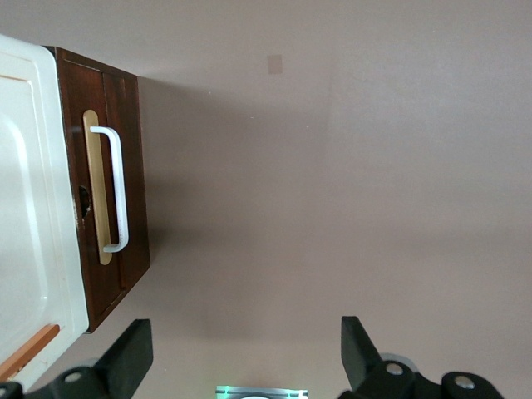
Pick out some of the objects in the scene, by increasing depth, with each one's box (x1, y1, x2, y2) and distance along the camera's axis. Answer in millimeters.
1. wooden stick: [0, 324, 60, 382], 297 mm
2. dark brown wooden cabinet: [48, 47, 150, 332], 391 mm

